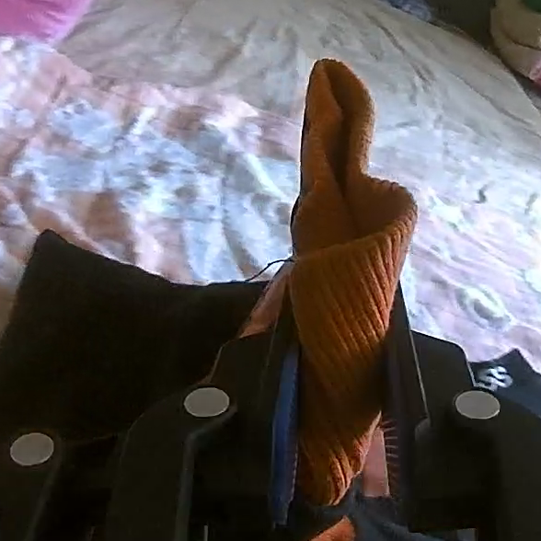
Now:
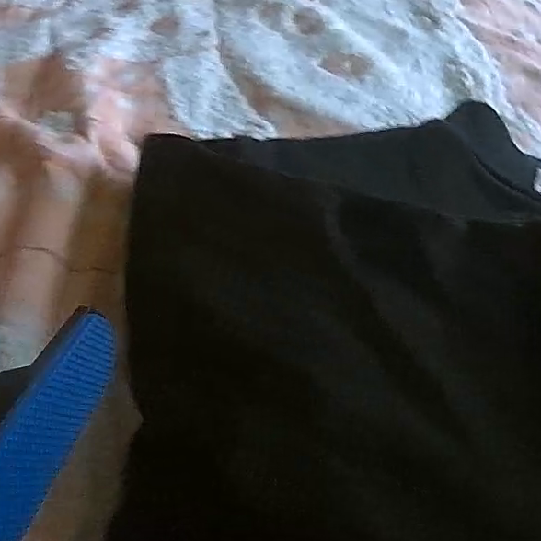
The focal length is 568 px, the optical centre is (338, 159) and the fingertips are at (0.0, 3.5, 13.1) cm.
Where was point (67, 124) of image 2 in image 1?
[120, 252]
